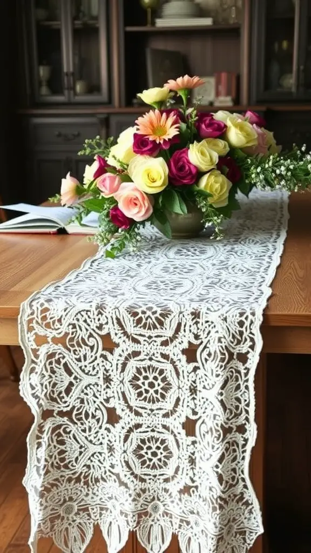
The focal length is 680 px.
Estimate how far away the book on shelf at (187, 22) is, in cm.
381.6
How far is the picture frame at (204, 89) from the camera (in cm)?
399.6
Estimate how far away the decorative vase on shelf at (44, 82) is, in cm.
400.0
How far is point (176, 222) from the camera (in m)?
1.562
